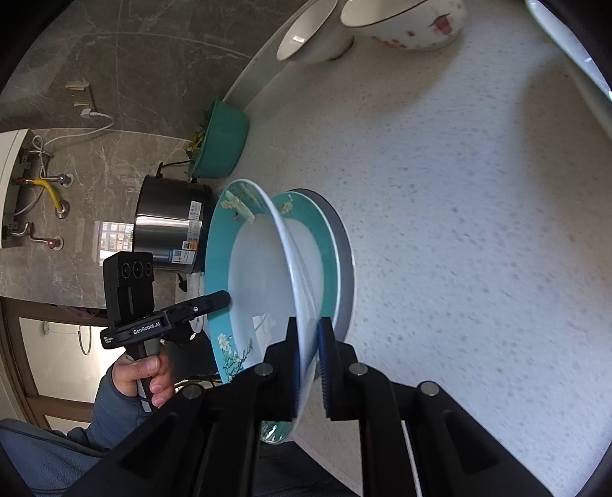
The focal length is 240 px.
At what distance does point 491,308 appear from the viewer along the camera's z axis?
9.7 cm

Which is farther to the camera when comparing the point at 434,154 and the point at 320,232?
the point at 320,232

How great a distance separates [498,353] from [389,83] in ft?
0.726

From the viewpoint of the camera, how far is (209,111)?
16.72 inches

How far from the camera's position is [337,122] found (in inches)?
8.07

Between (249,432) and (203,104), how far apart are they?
67.1 cm

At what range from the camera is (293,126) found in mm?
272

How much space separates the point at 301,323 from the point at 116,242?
0.790 m

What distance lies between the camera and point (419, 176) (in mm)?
137

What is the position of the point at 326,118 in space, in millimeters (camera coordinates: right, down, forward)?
(22, -160, 221)

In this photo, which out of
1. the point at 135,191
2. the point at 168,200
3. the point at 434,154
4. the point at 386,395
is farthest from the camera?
the point at 135,191

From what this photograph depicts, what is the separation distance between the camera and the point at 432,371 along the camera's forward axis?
0.121 meters

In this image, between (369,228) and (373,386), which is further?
(369,228)

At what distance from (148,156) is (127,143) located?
0.100 m

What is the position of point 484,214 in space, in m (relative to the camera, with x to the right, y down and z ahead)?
(0.100, -0.028, 0.101)

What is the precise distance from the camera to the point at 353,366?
0.081m

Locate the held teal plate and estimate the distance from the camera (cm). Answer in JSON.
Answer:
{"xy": [256, 283], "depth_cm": 24.2}

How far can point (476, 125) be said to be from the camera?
9.8cm
